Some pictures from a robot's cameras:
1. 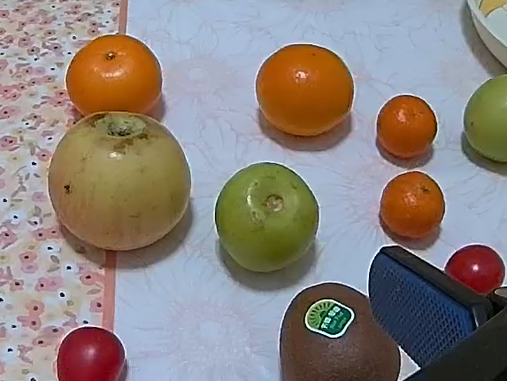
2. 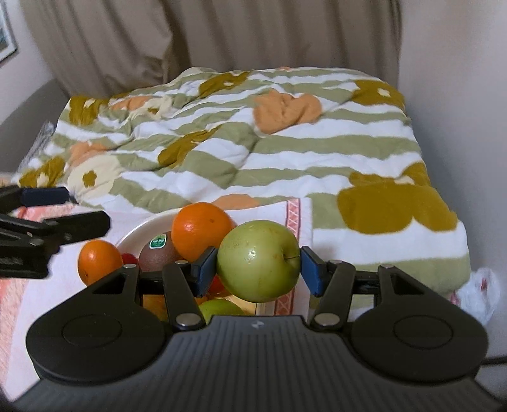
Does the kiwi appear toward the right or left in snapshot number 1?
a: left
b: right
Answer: b
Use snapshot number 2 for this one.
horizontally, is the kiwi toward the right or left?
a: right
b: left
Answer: b
